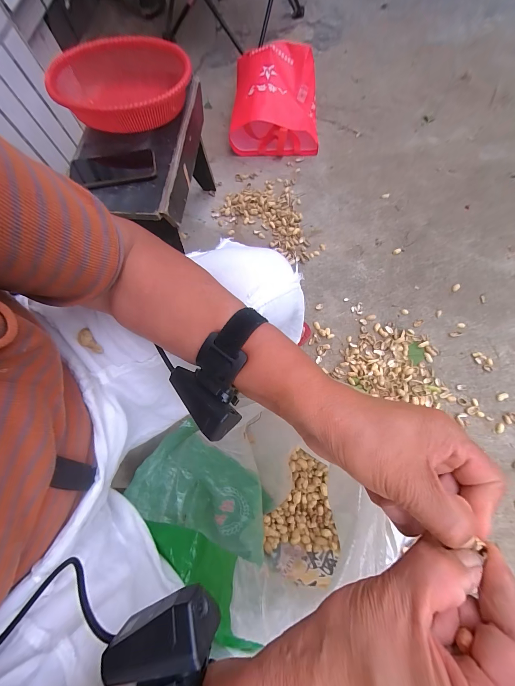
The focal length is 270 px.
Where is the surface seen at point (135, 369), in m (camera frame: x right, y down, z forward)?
(-0.139, 0.030, 0.314)

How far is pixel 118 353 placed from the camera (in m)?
0.298

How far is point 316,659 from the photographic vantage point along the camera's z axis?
133mm

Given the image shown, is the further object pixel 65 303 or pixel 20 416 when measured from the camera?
pixel 65 303

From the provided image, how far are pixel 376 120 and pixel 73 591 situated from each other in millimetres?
1508

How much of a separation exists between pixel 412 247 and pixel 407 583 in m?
0.929

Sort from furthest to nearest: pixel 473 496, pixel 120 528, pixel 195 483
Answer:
pixel 195 483
pixel 120 528
pixel 473 496

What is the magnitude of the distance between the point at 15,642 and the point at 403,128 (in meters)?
1.562

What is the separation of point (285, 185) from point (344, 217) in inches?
9.40

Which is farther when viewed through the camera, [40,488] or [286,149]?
[286,149]

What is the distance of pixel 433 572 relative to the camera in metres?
0.135

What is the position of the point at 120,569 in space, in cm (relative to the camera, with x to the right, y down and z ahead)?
(-14.5, 23.9, 29.0)

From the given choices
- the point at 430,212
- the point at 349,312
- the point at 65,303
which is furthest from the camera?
the point at 430,212

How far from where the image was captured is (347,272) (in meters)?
0.833

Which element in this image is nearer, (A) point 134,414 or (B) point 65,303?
(B) point 65,303

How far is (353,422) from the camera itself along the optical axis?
6.62 inches

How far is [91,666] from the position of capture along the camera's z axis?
0.216 metres

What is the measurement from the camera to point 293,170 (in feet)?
3.256

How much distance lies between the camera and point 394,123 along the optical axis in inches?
41.94

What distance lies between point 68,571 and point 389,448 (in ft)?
1.088

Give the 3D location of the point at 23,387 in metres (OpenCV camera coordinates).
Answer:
(-0.168, 0.032, 0.196)

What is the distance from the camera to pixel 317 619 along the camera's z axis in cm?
14.5

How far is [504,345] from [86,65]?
4.397 ft
